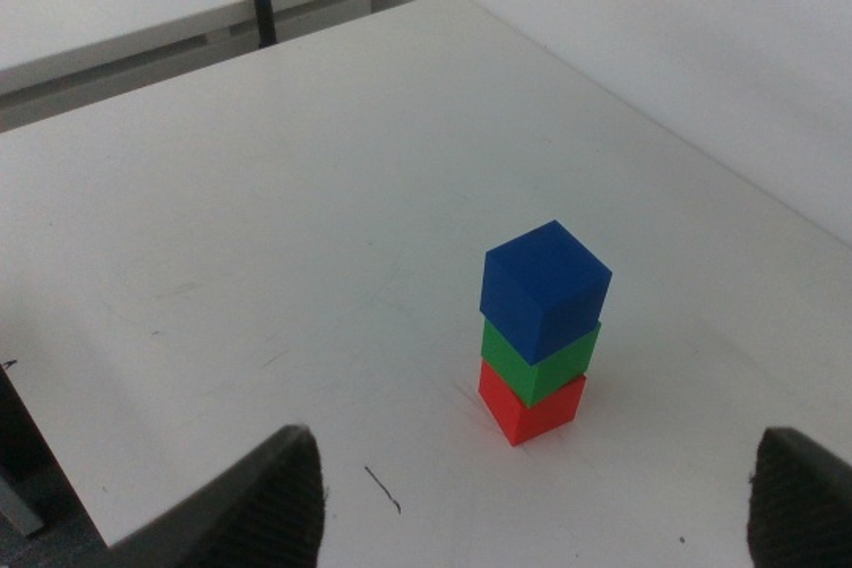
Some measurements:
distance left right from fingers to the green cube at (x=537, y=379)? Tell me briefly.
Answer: I'd say 1.4 cm right.
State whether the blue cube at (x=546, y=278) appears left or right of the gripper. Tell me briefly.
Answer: Pretty sure it's right.
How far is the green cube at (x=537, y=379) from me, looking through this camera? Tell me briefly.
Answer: The green cube at (x=537, y=379) sits about 42.1 cm away.
